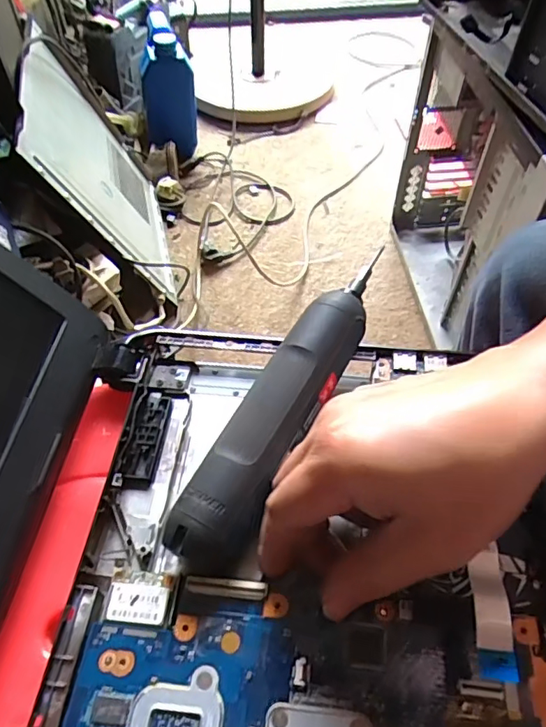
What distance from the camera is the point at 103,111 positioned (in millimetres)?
817

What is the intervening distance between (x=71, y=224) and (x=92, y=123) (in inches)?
6.26

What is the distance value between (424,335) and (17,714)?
0.798 m

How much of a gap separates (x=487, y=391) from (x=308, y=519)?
0.088 metres

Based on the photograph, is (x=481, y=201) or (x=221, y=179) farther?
(x=221, y=179)

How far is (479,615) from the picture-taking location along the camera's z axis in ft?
0.692

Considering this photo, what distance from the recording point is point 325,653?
22.6 cm

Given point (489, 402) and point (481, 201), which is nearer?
point (489, 402)

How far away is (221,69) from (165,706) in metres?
1.121

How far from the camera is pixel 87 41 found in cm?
85.9

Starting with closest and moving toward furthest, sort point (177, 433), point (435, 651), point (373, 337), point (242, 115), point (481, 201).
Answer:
point (435, 651), point (177, 433), point (481, 201), point (373, 337), point (242, 115)

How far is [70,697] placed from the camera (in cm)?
21.5

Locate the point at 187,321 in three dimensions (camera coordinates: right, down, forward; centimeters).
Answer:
(-14.5, -7.2, 89.9)

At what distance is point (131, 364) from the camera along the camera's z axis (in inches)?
12.32

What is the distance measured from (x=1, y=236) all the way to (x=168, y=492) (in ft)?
1.484

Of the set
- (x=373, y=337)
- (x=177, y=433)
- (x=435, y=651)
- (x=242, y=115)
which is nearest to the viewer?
(x=435, y=651)

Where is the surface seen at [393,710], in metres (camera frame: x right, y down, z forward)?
(0.049, 0.140, 0.214)

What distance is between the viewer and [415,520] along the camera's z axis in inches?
7.60

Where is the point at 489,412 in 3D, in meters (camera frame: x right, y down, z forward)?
(0.083, 0.019, 0.202)

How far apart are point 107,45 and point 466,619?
3.117 ft

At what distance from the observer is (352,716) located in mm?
212

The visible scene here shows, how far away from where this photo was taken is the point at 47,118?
0.650 m

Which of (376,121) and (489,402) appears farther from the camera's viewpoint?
(376,121)
